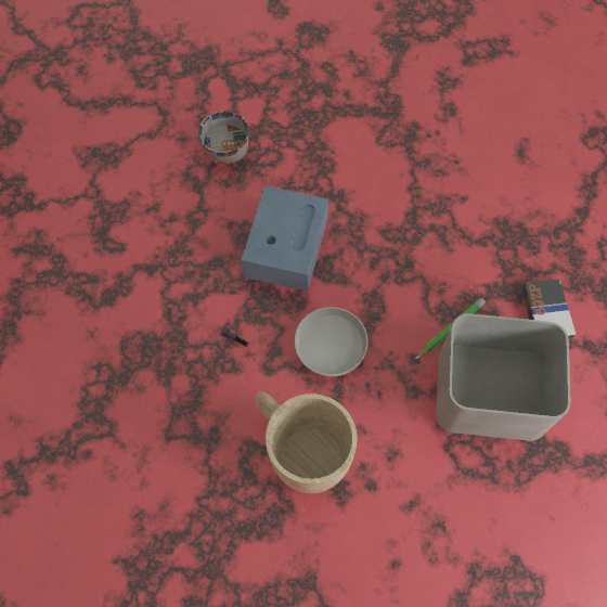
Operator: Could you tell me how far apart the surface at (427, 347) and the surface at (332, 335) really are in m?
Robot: ~0.106 m.
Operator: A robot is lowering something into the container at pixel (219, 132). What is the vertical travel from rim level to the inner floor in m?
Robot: ~0.024 m.
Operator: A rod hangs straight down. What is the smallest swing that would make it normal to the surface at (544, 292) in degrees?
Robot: ~0°.
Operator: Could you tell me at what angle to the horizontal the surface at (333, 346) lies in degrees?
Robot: ~0°.
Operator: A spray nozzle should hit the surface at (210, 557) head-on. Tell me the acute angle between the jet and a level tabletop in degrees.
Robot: ~90°.
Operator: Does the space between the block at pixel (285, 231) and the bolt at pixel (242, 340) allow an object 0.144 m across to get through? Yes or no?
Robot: No.
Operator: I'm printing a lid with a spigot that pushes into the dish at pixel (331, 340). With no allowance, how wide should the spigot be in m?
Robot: ~0.077 m.
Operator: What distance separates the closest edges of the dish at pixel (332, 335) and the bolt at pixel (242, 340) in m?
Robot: ~0.051 m.
